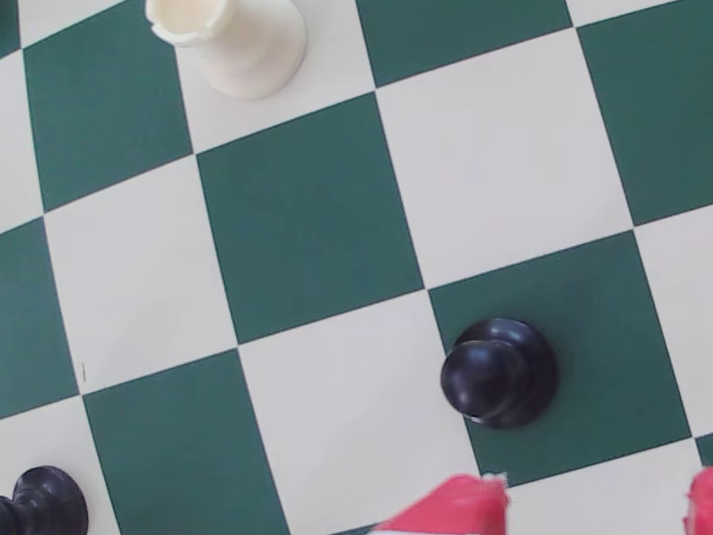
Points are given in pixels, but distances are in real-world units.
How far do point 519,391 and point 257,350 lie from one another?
54mm

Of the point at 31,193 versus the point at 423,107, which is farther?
the point at 31,193

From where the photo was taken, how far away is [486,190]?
19.1cm

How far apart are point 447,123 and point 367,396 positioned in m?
0.051

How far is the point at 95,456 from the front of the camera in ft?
0.684

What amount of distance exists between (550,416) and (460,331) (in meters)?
0.022

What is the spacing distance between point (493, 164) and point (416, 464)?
0.055m

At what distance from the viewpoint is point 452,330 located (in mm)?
191

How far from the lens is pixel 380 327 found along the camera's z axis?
0.194 meters

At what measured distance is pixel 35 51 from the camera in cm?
21.9

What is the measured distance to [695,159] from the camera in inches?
7.14

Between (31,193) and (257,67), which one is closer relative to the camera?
(257,67)

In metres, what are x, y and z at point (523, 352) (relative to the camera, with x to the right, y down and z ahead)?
(0.028, 0.014, 0.179)

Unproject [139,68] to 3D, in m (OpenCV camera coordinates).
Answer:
(-0.046, -0.040, 0.211)

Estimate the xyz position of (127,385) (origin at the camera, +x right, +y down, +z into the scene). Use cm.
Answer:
(-4.6, 2.3, 20.7)

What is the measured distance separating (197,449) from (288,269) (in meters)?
0.039

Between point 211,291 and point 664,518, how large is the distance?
93mm

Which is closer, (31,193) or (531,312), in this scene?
(531,312)

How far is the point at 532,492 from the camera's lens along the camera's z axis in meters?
0.185

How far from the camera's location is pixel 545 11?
190mm

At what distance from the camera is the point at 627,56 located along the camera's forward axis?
0.609ft
